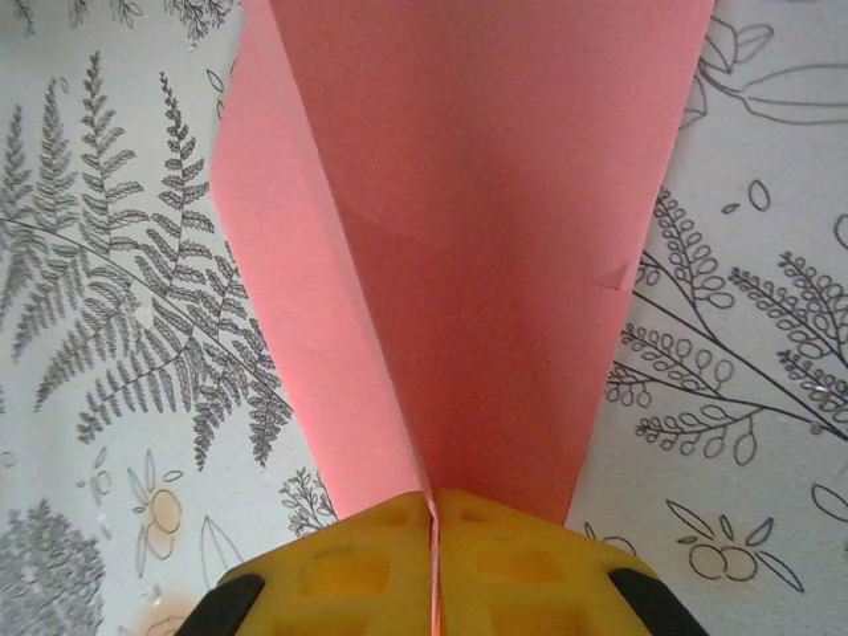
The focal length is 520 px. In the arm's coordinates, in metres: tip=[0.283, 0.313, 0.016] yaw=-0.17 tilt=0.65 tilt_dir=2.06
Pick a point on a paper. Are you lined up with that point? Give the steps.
Paper: pixel (440, 298)
Where the gripper would land if lowered straight down: (441, 509)
Gap right in the image ≈ 0.002 m
Gap up in the image ≈ 0.039 m
Image right, in the arm's axes = (cos(yaw), sin(yaw)) = (cos(-0.17), sin(-0.17)) = (0.986, -0.169)
Image up, in the arm's axes = (-sin(yaw), cos(yaw)) = (0.169, 0.986)
Move = gap right × image right + gap up × image up = 0.002 × (0.986, -0.169) + 0.039 × (0.169, 0.986) = (0.009, 0.038) m
Goal = tip + move = (0.283, 0.313) + (0.009, 0.038) = (0.292, 0.351) m
Length of the move = √(0.009² + 0.038²) = 0.039 m
Lined up (within 0.02 m)? 0.039 ≥ 0.02, so no
